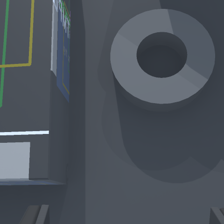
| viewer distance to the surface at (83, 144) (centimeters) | 22 |
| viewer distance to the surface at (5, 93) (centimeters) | 18 |
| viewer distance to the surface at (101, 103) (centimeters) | 23 |
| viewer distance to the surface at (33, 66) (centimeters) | 19 |
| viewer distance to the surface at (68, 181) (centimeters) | 22 |
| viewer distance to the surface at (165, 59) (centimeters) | 23 |
